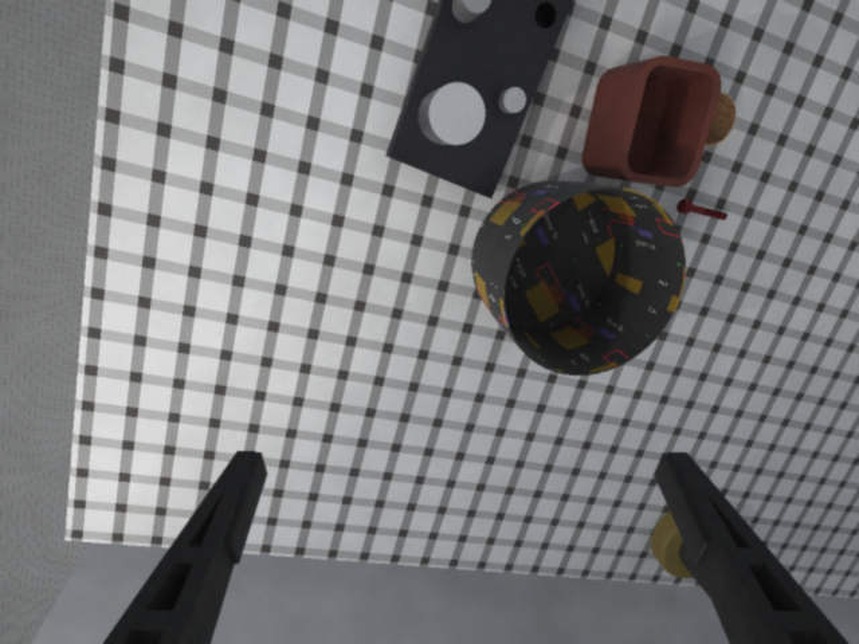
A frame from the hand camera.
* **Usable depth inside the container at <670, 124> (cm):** 4.9
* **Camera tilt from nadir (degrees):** 22
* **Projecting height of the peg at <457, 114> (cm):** 3.9
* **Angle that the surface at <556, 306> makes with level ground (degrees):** 0
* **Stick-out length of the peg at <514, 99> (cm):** 1.1
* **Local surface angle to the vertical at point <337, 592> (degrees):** 0
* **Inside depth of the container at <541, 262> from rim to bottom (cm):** 8.2
